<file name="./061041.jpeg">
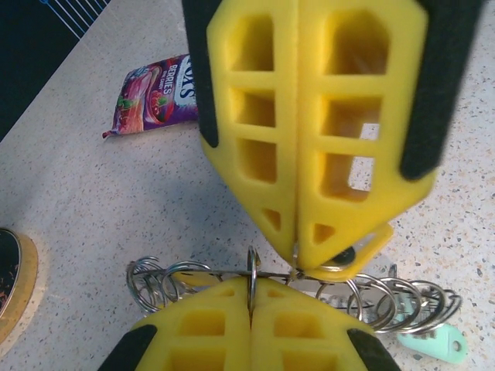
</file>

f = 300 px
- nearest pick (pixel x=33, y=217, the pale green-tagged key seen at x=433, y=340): the pale green-tagged key seen at x=433, y=340
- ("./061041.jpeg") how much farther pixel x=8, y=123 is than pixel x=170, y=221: 20.3 cm
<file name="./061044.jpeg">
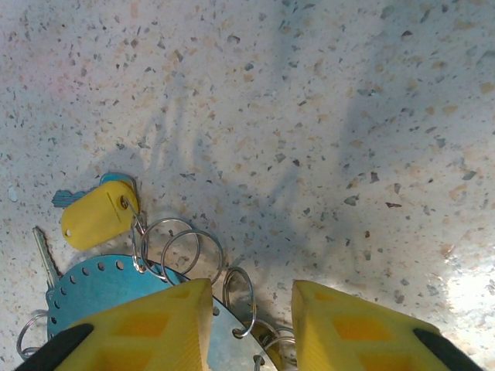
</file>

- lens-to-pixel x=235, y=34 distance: 9.9 cm
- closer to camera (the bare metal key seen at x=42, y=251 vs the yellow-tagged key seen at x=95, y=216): the yellow-tagged key
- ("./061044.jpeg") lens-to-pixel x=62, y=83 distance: 13.1 cm
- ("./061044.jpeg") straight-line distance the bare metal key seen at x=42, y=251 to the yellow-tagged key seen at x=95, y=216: 5.3 cm
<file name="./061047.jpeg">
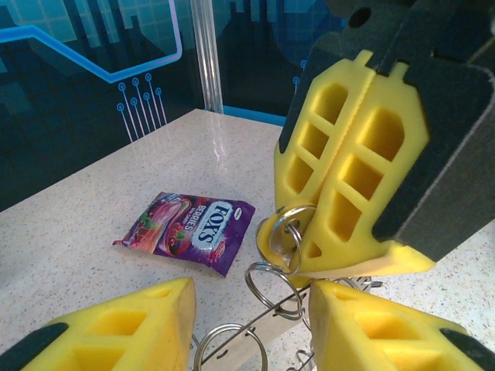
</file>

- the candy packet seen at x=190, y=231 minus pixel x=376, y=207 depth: 33.2 cm
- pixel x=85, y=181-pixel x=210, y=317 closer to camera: pixel x=210, y=317
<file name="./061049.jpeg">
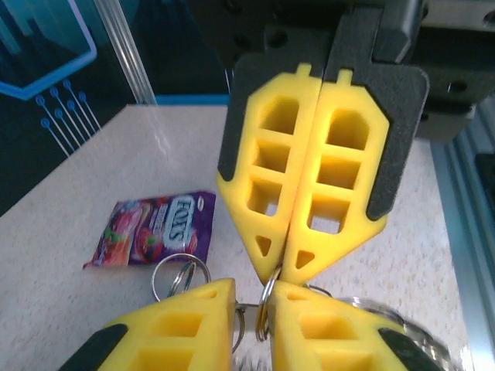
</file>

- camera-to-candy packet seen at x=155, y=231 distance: 40.6 cm
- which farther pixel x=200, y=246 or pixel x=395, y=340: pixel x=200, y=246
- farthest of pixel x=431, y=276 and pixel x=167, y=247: pixel x=167, y=247
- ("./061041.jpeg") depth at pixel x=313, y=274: 8.4 cm
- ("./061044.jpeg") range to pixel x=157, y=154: 11.9 cm
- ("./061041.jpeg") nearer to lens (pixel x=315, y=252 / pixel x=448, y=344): pixel x=315, y=252
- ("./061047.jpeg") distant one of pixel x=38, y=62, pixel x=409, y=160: pixel x=38, y=62
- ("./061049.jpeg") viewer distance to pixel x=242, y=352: 30.5 cm
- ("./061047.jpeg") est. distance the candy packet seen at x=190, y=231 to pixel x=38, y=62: 39.7 cm
